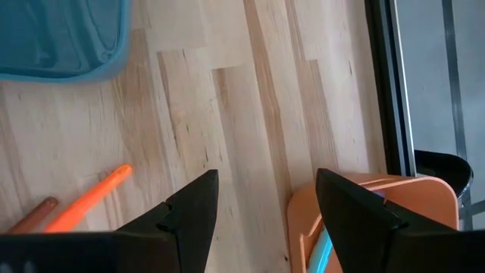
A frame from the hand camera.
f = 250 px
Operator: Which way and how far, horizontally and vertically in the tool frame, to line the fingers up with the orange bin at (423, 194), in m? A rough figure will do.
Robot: The in-plane displacement from the gripper axis to the orange bin at (423, 194) amounts to 0.16 meters right and 0.08 meters down.
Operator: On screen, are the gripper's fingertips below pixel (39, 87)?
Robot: Yep.
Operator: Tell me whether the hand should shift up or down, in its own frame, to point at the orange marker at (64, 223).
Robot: In gripper coordinates, pointing straight at the orange marker at (64, 223) requires the gripper to move down.
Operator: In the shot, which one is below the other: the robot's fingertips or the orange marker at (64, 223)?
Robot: The orange marker at (64, 223) appears below the robot's fingertips in the shot.
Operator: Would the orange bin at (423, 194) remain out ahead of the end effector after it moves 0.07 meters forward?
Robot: Yep.
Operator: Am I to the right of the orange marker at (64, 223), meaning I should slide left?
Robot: Yep.
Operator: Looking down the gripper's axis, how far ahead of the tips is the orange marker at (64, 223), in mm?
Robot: Depth-wise, along the approach, the orange marker at (64, 223) lies in front of the fingers by 71 millimeters.
